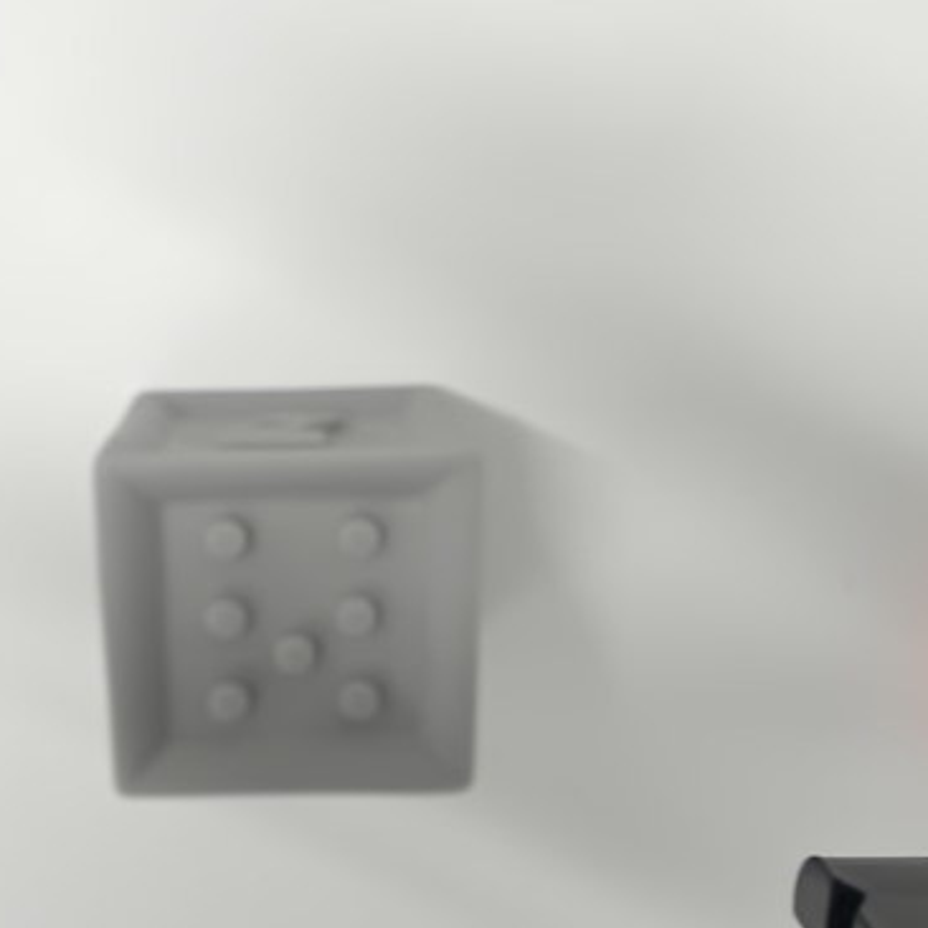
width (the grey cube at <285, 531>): 5.4 cm
